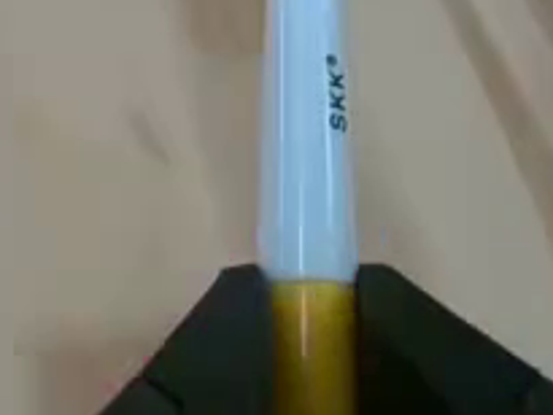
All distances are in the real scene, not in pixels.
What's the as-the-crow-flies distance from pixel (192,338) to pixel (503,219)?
The actual distance between pixel (192,338) and pixel (503,219) is close to 0.141 m.
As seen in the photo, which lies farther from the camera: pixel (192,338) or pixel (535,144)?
For pixel (192,338) versus pixel (535,144), the deeper object is pixel (535,144).
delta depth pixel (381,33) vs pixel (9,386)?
Seen from the camera, pixel (381,33) lies further off than pixel (9,386) by about 0.064 m.
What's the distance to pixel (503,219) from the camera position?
Measured from the camera, pixel (503,219) is 0.211 m away.
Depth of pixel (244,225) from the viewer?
Looking through the camera, pixel (244,225) is about 0.205 m away.
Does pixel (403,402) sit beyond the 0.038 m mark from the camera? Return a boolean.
True
